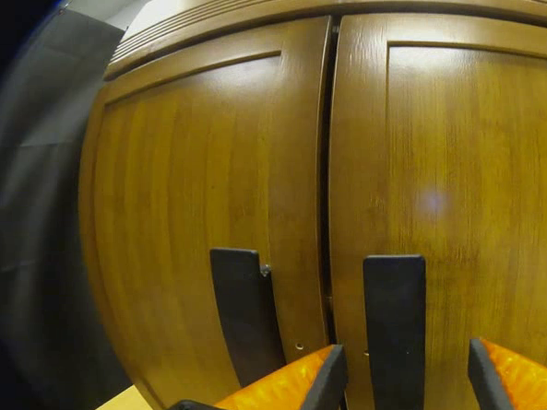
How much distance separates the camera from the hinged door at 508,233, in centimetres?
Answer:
13.0 cm.
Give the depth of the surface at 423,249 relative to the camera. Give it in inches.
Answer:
6.0 in.
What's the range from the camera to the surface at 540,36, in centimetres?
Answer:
11.1 cm.
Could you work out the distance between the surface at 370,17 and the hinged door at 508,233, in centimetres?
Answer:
19.6 cm.
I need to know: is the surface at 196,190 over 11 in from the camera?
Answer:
No.
